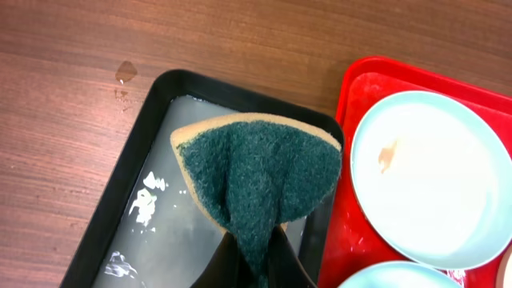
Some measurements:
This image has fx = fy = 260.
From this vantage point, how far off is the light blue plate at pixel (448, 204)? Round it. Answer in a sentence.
That's 28 centimeters.

